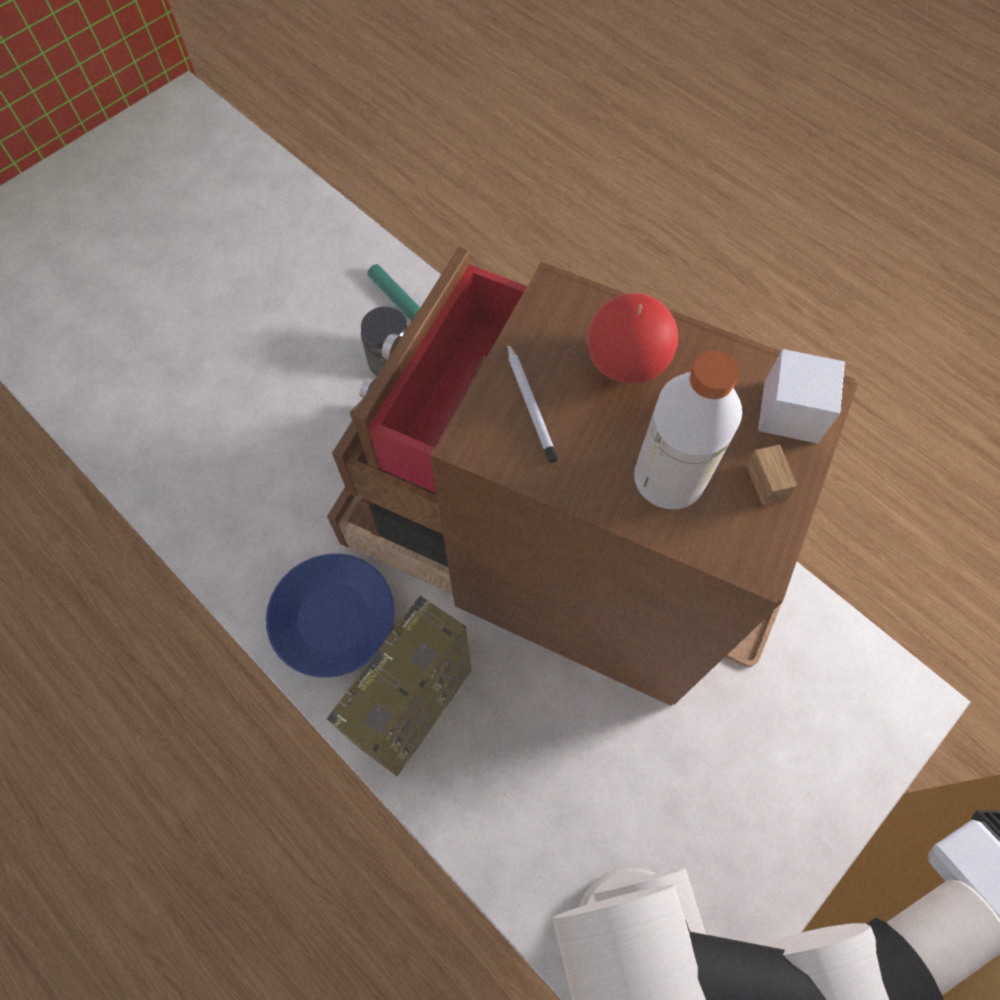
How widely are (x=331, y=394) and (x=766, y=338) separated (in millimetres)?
1371

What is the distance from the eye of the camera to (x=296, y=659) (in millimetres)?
1047

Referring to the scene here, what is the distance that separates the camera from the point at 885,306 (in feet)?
7.289

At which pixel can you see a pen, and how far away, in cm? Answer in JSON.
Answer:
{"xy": [532, 406], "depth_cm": 70.9}

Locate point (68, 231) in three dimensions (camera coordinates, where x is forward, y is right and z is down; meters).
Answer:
(1.355, -0.708, -0.440)

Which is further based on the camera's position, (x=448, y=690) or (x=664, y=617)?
(x=448, y=690)

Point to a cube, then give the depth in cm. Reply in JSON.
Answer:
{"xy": [801, 396], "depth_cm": 66.4}

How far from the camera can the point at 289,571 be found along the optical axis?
108.9 cm

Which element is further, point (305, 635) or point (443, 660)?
point (305, 635)

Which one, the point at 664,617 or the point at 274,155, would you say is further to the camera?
the point at 274,155

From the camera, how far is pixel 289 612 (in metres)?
1.081

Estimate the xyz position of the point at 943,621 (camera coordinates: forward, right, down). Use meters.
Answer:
(1.863, 1.000, 0.274)

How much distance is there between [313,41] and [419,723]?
97.44 inches

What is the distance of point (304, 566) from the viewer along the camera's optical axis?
1094 mm

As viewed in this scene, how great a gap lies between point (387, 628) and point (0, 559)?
132.9 centimetres

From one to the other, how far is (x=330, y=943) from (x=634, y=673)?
1.013m

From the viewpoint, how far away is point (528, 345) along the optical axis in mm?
745

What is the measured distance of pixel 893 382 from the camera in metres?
2.123

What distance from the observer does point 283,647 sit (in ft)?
3.454
